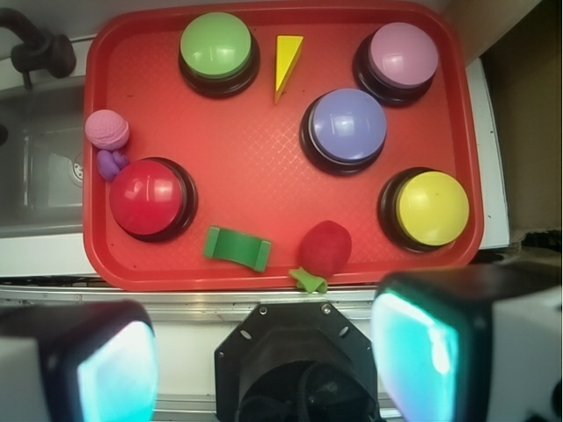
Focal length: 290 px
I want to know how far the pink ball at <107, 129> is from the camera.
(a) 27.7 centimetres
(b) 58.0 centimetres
a
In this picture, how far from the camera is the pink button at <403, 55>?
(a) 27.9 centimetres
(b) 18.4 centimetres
a
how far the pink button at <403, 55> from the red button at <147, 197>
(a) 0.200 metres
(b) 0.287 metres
b
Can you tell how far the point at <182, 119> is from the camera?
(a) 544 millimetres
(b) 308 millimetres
b
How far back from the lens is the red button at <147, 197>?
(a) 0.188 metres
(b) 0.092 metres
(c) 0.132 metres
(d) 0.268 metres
d
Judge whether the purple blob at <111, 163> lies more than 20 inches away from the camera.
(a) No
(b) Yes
a
